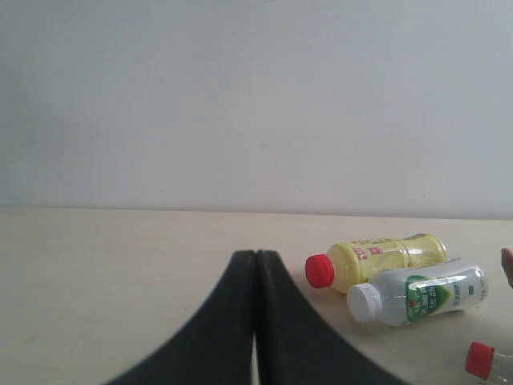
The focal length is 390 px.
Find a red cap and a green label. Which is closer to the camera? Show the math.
Red cap: pixel (321, 271), depth ≈ 48.9 cm
Green label: pixel (421, 292), depth ≈ 44.4 cm
Depths: 44.4 < 48.9
Closer to the camera: green label
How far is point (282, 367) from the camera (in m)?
0.062
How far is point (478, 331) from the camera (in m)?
0.472
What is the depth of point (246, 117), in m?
0.671
